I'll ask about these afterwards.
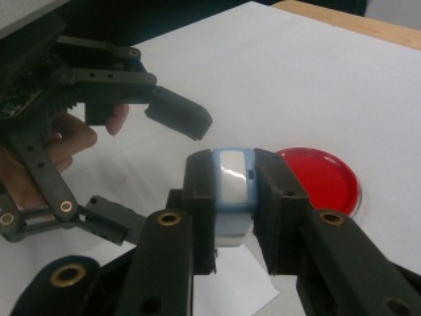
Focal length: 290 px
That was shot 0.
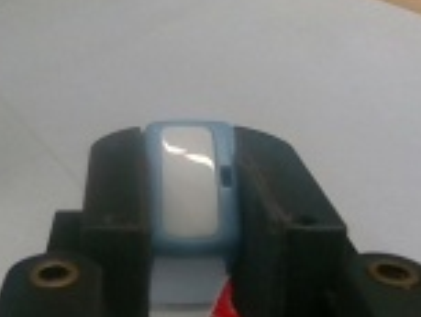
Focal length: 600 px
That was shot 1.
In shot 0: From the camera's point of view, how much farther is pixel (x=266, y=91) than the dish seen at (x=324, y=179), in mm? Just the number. 118
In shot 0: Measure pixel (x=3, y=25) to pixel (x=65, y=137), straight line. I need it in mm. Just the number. 106
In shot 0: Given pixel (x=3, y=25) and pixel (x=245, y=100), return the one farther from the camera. pixel (x=245, y=100)
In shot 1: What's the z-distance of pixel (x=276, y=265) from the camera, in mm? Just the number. 77
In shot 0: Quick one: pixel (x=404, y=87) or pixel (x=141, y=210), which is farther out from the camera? pixel (x=404, y=87)
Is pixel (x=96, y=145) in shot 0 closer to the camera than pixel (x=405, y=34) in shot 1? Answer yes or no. yes
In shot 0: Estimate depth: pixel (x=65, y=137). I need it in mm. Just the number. 192
